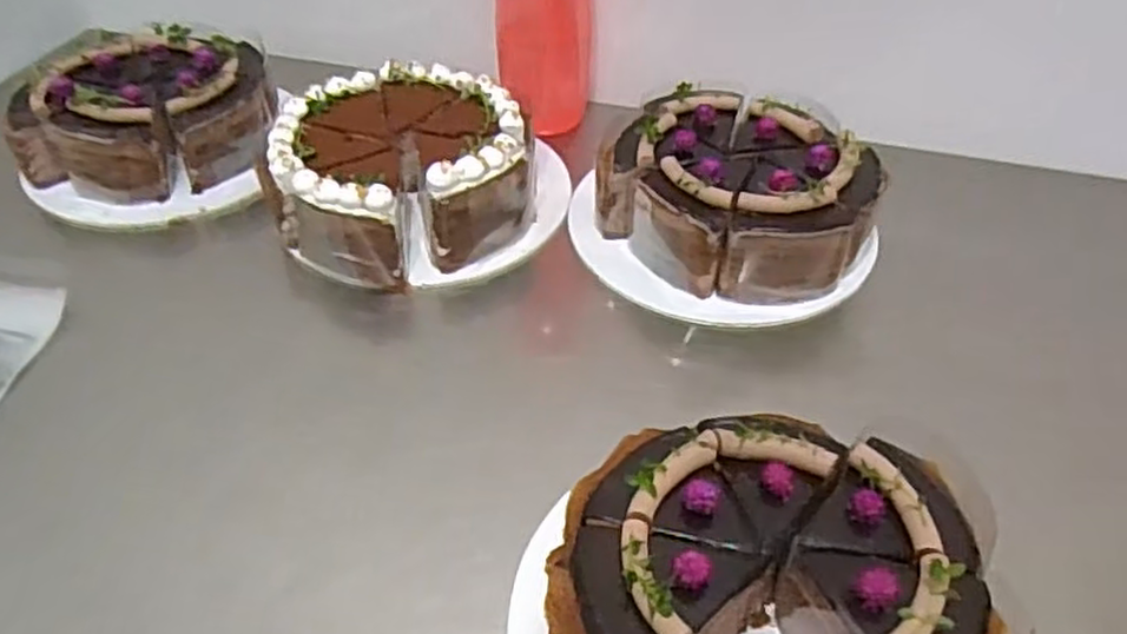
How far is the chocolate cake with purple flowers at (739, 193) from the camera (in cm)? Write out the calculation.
Edges: (595, 184), (887, 184)
True size: about 19.7 cm
Apparent size = 887 - 595 = 292 px
Focal length: about 860 px
Distance = focal length * true size / apparent size = 860 * 19.7 / 292 = 58.0 cm
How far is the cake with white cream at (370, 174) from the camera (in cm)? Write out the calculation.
Edges: (258, 174), (534, 174)
True size: about 19.2 cm
Apparent size = 534 - 258 = 276 px
Distance = focal length * true size / apparent size = 860 * 19.2 / 276 = 59.8 cm
